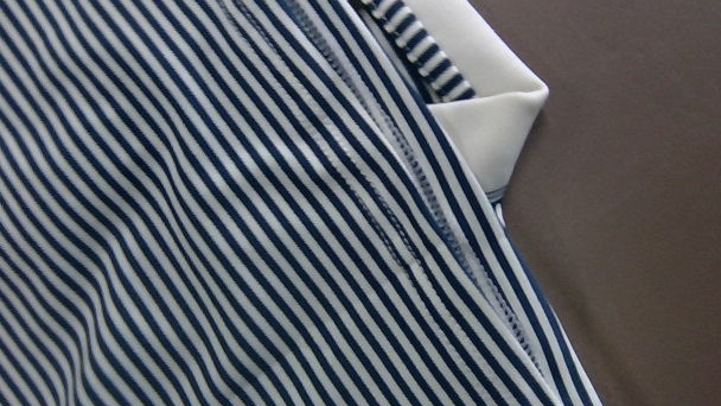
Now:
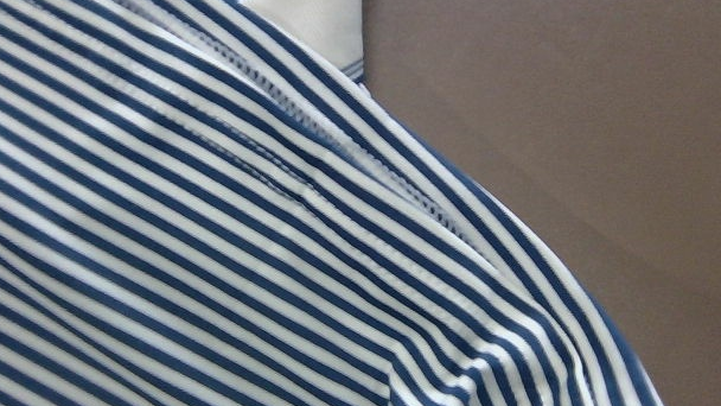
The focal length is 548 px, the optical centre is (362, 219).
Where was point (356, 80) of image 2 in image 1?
[494, 202]
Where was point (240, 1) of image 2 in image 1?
[428, 106]
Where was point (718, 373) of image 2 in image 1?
out of view
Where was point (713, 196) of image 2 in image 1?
out of view
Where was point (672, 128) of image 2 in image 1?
out of view
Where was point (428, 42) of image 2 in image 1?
[569, 195]
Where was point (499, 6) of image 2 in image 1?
[644, 185]
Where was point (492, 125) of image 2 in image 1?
[595, 284]
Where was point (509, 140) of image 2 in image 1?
[604, 302]
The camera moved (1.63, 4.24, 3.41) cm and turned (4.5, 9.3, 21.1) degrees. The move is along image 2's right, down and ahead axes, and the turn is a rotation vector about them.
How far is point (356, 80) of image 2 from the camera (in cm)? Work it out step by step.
Same point in image 1: (494, 202)
Lens distortion: small
Without the rotation = (494, 202) rotated by (-4.5, -9.3, -21.1) degrees = (398, 215)
Parallax in y = 215 - 80 = 135 px
Pixels from centre = 215 - 219 = -4 px
Depth = (focal length * move down - pixels from centre * move ahead) / parallax = (548 * 4.24 - (-4) * 3.41) / 135 = (2323.52 - (-13.64)) / 135 = 2337.16 / 135 = 17.3 cm
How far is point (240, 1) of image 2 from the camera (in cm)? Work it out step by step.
Same point in image 1: (428, 106)
Lens distortion: small
Without the rotation = (428, 106) rotated by (-4.5, -9.3, -21.1) degrees = (304, 150)
Parallax in y = 150 - 1 = 149 px
Pixels from centre = 150 - 219 = -69 px
Depth = (focal length * move down - pixels from centre * move ahead) / parallax = (548 * 4.24 - (-69) * 3.41) / 149 = (2323.52 - (-235.29)) / 149 = 2558.81 / 149 = 17.2 cm
